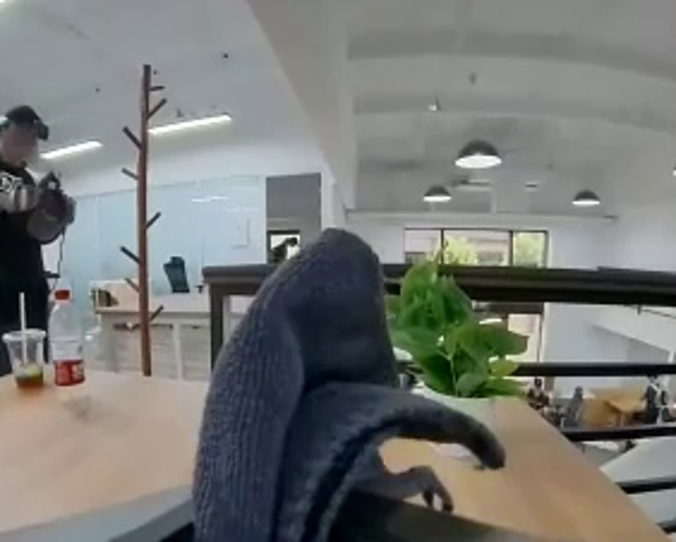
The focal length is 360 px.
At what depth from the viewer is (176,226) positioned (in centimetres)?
554.4

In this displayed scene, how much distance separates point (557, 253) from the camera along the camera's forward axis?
6598mm

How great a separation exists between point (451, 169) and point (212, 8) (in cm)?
476.0

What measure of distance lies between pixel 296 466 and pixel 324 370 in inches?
1.04

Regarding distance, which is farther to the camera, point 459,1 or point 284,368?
point 459,1

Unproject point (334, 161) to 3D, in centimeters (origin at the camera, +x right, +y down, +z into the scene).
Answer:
(-2.1, -132.5, 440.6)

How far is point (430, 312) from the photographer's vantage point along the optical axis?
1.695 ft

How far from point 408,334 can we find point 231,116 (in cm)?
547.0

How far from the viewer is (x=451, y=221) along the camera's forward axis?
7.080 metres

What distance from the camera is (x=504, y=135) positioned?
5.796 m

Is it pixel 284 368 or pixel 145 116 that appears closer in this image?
pixel 284 368

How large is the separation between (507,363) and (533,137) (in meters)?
6.543

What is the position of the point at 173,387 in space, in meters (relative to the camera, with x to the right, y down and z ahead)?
(-0.346, 0.249, 0.693)

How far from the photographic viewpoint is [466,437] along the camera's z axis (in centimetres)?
10.1

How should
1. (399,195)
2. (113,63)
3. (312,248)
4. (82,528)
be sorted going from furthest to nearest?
(399,195)
(113,63)
(312,248)
(82,528)

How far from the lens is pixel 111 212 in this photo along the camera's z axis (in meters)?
5.291

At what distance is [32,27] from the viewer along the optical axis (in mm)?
2567

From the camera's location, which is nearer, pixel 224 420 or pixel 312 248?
pixel 224 420

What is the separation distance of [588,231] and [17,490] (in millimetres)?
8336

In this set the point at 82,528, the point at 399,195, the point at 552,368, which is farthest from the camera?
the point at 399,195

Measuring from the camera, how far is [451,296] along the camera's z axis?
516 mm

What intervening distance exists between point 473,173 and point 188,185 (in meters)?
4.951

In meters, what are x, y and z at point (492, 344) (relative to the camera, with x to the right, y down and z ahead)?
(0.216, 0.097, 0.495)
